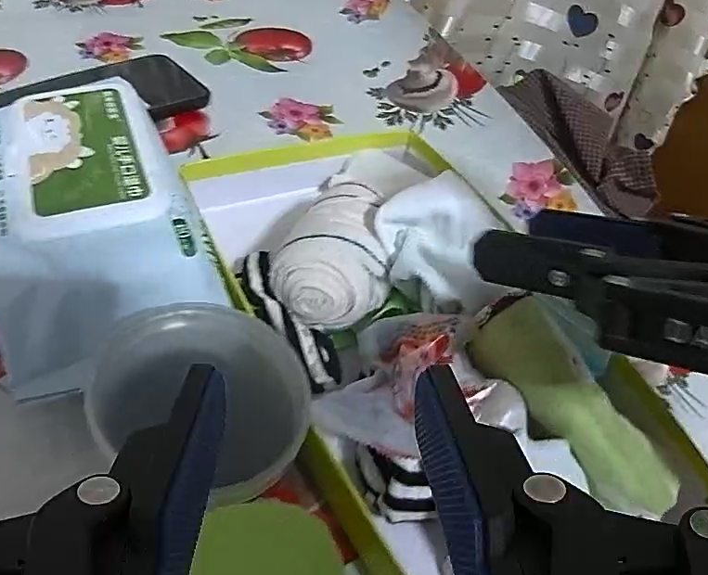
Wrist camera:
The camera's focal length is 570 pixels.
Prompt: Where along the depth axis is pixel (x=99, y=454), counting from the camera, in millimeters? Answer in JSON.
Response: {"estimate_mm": 202}

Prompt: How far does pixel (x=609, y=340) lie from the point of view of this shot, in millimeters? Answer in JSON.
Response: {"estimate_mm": 141}

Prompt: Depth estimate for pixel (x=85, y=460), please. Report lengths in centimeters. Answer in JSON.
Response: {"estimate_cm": 19.9}

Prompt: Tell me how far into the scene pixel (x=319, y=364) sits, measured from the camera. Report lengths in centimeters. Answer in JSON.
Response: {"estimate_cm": 21.6}

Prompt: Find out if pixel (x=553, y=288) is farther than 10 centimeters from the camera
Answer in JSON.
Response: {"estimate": true}

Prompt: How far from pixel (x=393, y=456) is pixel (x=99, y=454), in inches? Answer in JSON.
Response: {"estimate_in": 4.5}

